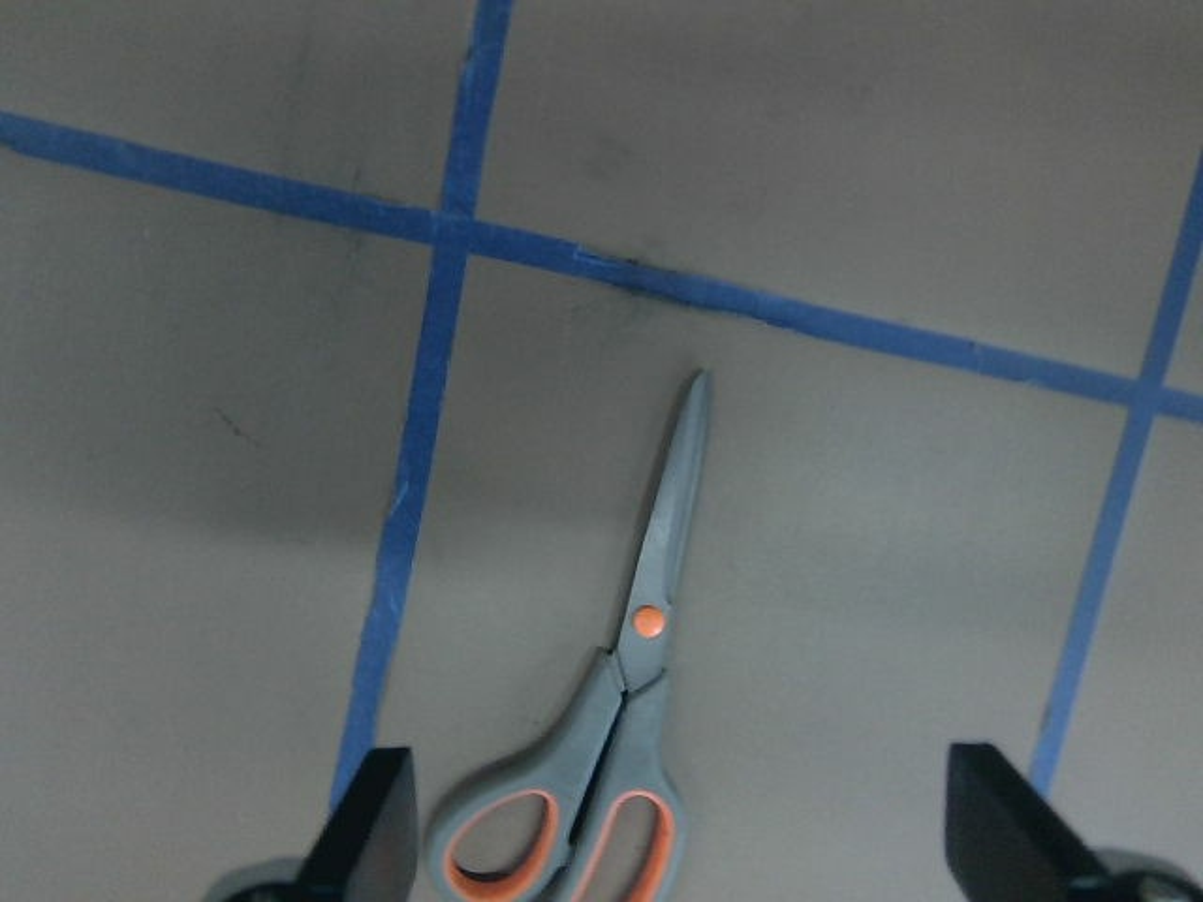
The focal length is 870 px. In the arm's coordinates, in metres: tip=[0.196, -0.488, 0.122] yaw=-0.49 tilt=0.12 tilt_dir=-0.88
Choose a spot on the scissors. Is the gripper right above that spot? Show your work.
Scissors: pixel (594, 762)
Where the gripper would land: (603, 577)
Gap right in the picture ≈ -0.003 m
Gap up in the picture ≈ -0.062 m
Picture right, in the arm's axes = (cos(yaw), sin(yaw)) = (cos(-0.49), sin(-0.49)) = (0.882, -0.471)
Picture up, in the arm's axes = (-sin(yaw), cos(yaw)) = (0.471, 0.882)
Move = gap right · picture right + gap up · picture up = -0.003 · (0.882, -0.471) + (-0.062) · (0.471, 0.882) = (-0.032, -0.053) m
Target = tip + move = (0.196, -0.488) + (-0.032, -0.053) = (0.164, -0.541) m
Distance to move = √((-0.032)² + (-0.053)²) = 0.062 m
Lined up (within 0.02 m)? 0.062 ≥ 0.02, so no
